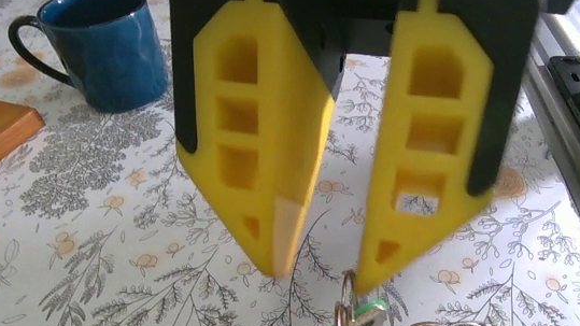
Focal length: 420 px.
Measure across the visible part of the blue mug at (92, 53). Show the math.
Physical span ≈ 11.6 cm
Edge pixels: (40, 70), (156, 33)
Span in the image = √((156 - 40)² + (70 - 33)²) = 122 px
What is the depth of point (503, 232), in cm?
29.8
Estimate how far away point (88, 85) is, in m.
0.375
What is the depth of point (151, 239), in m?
0.296
